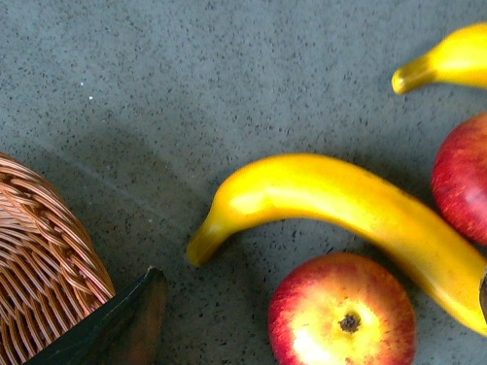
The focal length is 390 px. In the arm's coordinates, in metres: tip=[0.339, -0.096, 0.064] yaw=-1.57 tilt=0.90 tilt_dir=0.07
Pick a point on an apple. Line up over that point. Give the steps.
Apple: pixel (341, 326)
Spot straight below the gripper: (315, 311)
Gap right in the picture ≈ 0.011 m
Gap up in the picture ≈ -0.006 m
Picture right, in the arm's axes = (cos(yaw), sin(yaw)) = (cos(-1.57), sin(-1.57)) = (0.001, -1.000)
Picture up, in the arm's axes = (-sin(yaw), cos(yaw)) = (1.000, 0.001)
Move = gap right × picture right + gap up × picture up = 0.011 × (0.001, -1.000) + (-0.006) × (1.000, 0.001) = (-0.006, -0.011) m
Target = tip + move = (0.339, -0.096) + (-0.006, -0.011) = (0.333, -0.107) m
Length of the move = √((-0.006)² + (-0.011)²) = 0.013 m
Already lined up (within 0.02 m)? 0.013 < 0.02, so yes
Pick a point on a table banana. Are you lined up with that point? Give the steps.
Table banana: pixel (320, 187)
Spot straight below the gripper: (315, 311)
Gap right in the picture ≈ 0.003 m
Gap up in the picture ≈ 0.070 m
Picture right, in the arm's axes = (cos(yaw), sin(yaw)) = (cos(-1.57), sin(-1.57)) = (0.001, -1.000)
Picture up, in the arm's axes = (-sin(yaw), cos(yaw)) = (1.000, 0.001)
Move = gap right × picture right + gap up × picture up = 0.003 × (0.001, -1.000) + 0.070 × (1.000, 0.001) = (0.070, -0.003) m
Target = tip + move = (0.339, -0.096) + (0.070, -0.003) = (0.409, -0.099) m
Length of the move = √(0.070² + (-0.003)²) = 0.070 m
Lined up (within 0.02 m)? 0.070 ≥ 0.02, so no
